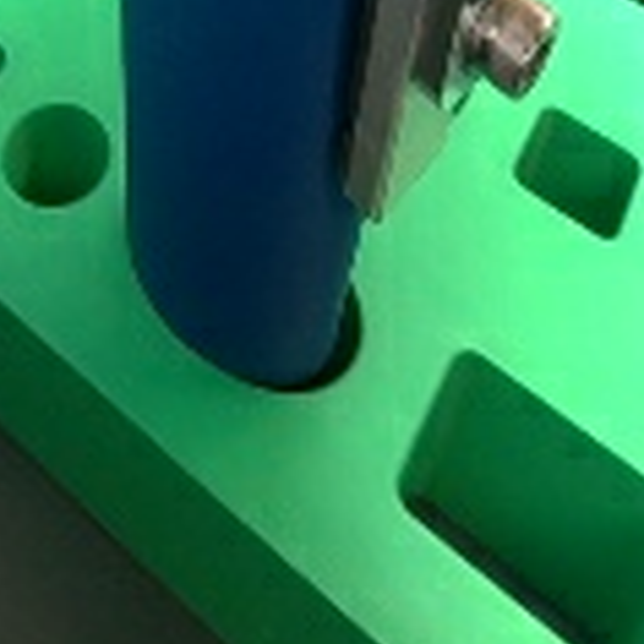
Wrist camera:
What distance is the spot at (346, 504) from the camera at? It's 17.3 cm away.
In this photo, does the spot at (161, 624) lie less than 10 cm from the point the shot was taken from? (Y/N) N
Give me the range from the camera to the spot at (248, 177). Its depth is about 14.4 cm.
